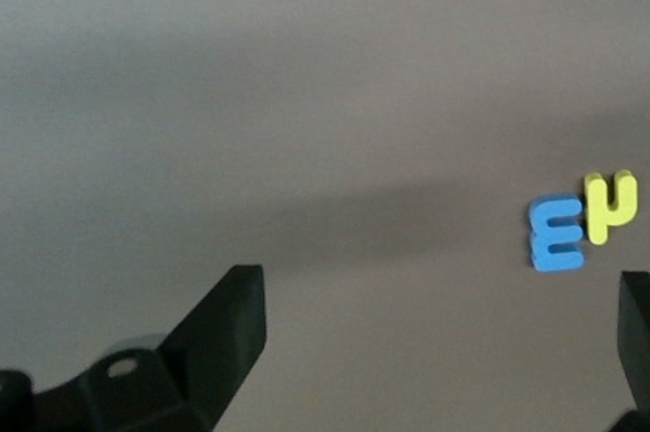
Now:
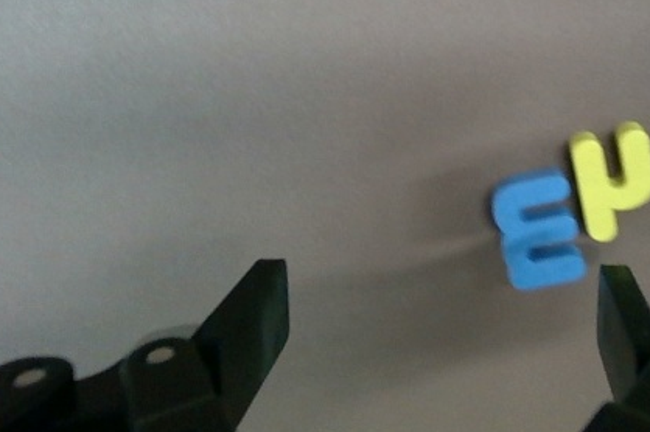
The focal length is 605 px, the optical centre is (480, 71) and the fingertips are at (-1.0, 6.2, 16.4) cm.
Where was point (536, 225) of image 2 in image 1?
[556, 230]
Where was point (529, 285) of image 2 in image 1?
[546, 269]
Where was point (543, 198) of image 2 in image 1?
[564, 212]
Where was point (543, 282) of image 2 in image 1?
[555, 267]
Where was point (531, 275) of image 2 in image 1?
[548, 263]
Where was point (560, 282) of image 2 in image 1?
[565, 269]
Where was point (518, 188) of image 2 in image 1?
[549, 205]
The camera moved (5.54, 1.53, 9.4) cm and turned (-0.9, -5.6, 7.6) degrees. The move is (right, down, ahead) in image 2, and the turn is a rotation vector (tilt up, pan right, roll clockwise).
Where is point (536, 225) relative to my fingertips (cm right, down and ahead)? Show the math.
In image 1: (556, 230)
Lens distortion: small
Corrected for the turn = (556, 230) rotated by (0.9, 5.6, -7.6) degrees = (637, 207)
Disparity in x = 637 - 536 = 101 px
Pixels from centre = 637 - 480 = 157 px
Depth = (focal length × move right - pixels from centre × move ahead) / disparity = (605 × 5.54 - 157 × 9.4) / 101 = (3351.7 - 1475.8) / 101 = 1875.9 / 101 = 18.6 cm
Right of the camera = (x - centre x) × depth / focal length = (536 - 480) × 18.6 / 605 = 1.7 cm
Down from the camera = (y - centre y) × depth / focal length = (225 - 71) × 18.6 / 605 = 4.7 cm
From the fingertips = (right, down, depth) - fingertips = (1.7, 4.7, 18.6) - (-1.0, 6.2, 16.4) = (2.7, -1.5, 2.2) cm
Would the fingertips close on that exact spot? no
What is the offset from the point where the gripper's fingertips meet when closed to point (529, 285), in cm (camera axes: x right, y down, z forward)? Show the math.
In image 1: (546, 269)
Lens distortion: small
Corrected for the turn = (546, 269) rotated by (0.9, 5.6, -7.6) degrees = (632, 247)
Disparity in x = 632 - 529 = 103 px
Pixels from centre = 632 - 480 = 152 px
Depth = (focal length × move right - pixels from centre × move ahead) / disparity = (605 × 5.54 - 152 × 9.4) / 103 = (3351.7 - 1428.8) / 103 = 1922.9 / 103 = 18.7 cm
Right of the camera = (x - centre x) × depth / focal length = (529 - 480) × 18.7 / 605 = 1.5 cm
Down from the camera = (y - centre y) × depth / focal length = (285 - 71) × 18.7 / 605 = 6.6 cm
From the fingertips = (right, down, depth) - fingertips = (1.5, 6.6, 18.7) - (-1.0, 6.2, 16.4) = (2.5, 0.4, 2.3) cm
Would the fingertips close on that exact spot? no
